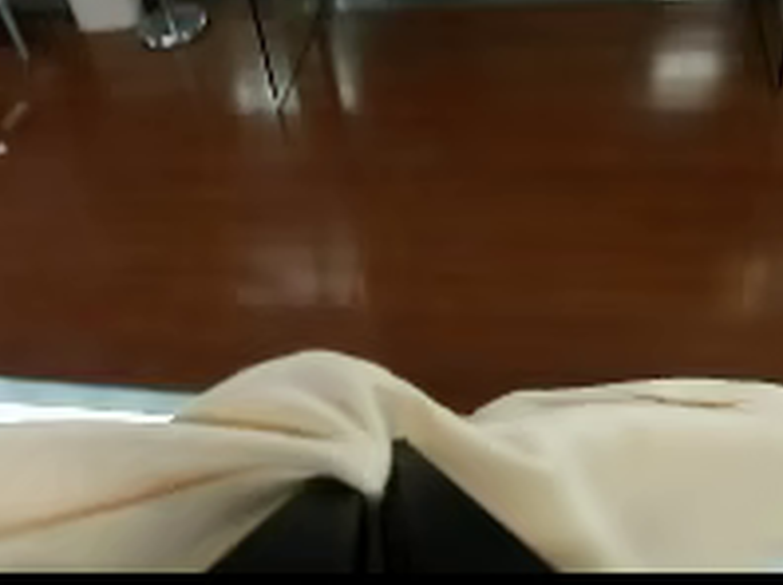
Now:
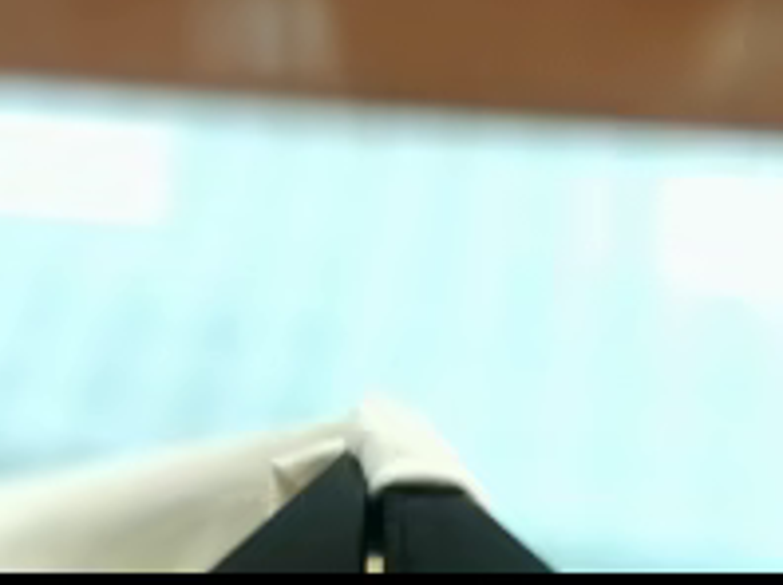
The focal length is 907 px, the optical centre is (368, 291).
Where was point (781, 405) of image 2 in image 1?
out of view
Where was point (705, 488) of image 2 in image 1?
out of view
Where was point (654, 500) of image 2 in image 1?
out of view
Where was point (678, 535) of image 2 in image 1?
out of view
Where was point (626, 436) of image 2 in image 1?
out of view
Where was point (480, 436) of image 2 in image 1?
out of view
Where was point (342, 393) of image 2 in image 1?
out of view
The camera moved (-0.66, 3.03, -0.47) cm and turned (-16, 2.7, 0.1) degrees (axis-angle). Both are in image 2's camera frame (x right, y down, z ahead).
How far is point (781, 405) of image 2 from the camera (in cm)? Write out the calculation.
Match in image 1: out of view, so can't triangulate
Depth: about 63.8 cm
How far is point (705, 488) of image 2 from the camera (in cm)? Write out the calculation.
Match in image 1: out of view, so can't triangulate
Depth: about 61.5 cm
